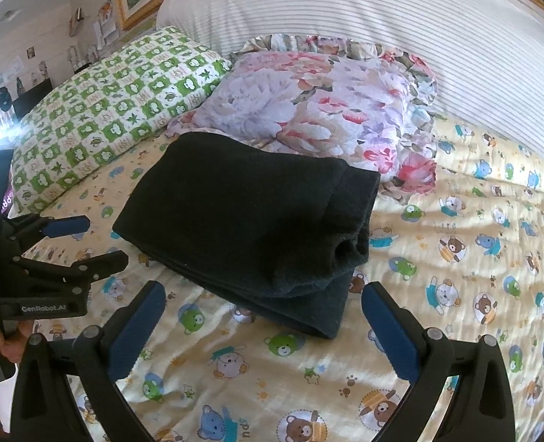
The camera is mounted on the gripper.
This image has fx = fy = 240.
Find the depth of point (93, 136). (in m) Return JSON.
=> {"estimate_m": 0.339}
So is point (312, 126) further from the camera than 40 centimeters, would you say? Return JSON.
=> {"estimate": false}
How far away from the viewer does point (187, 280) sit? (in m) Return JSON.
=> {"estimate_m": 0.204}
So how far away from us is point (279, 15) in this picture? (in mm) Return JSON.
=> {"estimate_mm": 338}
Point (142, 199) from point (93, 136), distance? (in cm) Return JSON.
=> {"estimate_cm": 29.3}
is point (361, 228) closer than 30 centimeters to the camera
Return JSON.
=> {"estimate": true}
